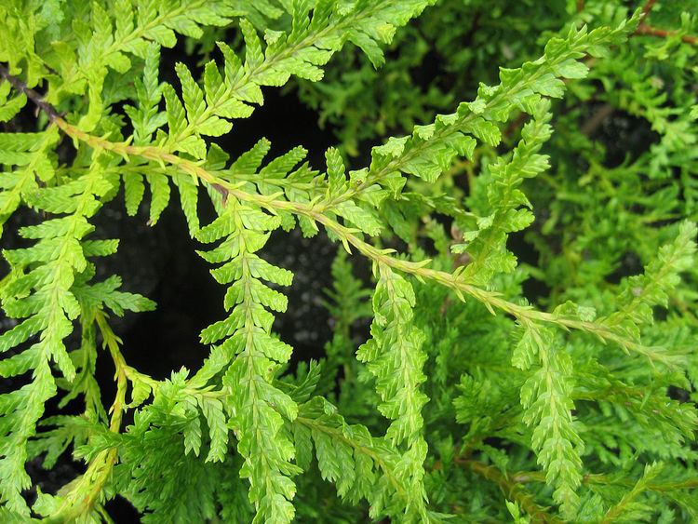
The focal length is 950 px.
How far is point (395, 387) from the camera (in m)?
0.188
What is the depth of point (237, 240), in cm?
18.9
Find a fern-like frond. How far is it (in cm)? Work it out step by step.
Location: (551, 412)
Edge pixels: (534, 325), (571, 517)
Size in pixels = sqrt((571 - 534)**2 + (517 - 325)**2) = 196 px
True size ~ 3.8 cm
Depth = focal length * true size / size in pixels = 950 * 3.8 / 196 = 18.4 cm
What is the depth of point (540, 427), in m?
0.183
